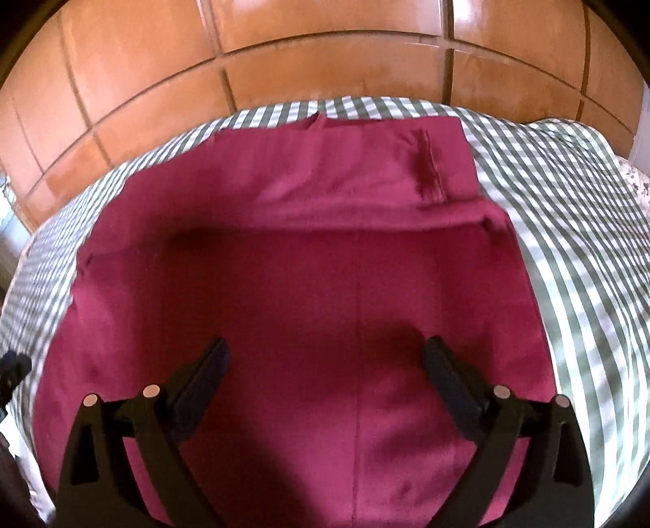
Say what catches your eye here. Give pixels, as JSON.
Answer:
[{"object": "flowered fabric", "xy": [638, 182]}]

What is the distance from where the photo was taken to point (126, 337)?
139 millimetres

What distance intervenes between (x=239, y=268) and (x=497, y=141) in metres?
0.359

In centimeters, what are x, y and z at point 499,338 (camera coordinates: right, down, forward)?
(9.1, 3.5, 10.7)

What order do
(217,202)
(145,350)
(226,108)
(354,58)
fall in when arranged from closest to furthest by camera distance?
(145,350), (217,202), (354,58), (226,108)

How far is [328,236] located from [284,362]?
0.082 metres

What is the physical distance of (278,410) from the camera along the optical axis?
0.107 metres

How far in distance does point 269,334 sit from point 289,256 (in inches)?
2.01

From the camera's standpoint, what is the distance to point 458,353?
108 mm

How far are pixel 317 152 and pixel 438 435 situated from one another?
8.73 inches

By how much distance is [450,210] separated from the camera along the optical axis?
0.150 metres

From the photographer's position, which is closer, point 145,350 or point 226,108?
point 145,350

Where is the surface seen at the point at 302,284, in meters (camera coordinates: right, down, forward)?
(-0.014, 0.007, 0.144)

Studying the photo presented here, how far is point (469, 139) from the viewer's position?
247mm

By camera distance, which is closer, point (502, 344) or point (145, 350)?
point (502, 344)

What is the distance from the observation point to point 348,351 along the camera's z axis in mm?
119

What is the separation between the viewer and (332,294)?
137 millimetres

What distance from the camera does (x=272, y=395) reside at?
0.112 meters
